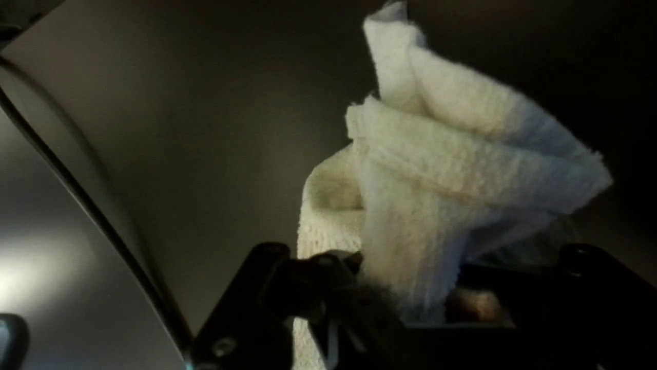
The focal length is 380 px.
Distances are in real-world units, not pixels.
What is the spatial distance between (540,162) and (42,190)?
0.391 metres

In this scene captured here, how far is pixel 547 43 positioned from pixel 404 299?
115mm

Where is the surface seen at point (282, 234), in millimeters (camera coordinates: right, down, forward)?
(-30, 30, 238)

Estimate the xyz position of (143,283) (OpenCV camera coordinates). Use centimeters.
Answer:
(-15.4, 8.0, 30.9)

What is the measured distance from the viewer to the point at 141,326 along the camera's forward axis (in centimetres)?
34.2

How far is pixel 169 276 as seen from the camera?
30.4 cm

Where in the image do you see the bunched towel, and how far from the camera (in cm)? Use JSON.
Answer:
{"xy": [426, 170], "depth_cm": 11.4}

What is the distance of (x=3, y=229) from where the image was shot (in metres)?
0.392

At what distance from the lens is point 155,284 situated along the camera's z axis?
0.315m

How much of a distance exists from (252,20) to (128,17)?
90 mm

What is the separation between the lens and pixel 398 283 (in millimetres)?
117

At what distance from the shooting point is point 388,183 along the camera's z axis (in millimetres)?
122

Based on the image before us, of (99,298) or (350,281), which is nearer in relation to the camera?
(350,281)

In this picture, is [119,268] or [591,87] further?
[119,268]

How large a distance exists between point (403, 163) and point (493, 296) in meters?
0.050

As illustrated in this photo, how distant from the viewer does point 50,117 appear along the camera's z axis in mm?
297

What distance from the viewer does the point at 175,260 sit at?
11.56 inches

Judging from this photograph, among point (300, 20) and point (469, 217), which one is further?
point (300, 20)
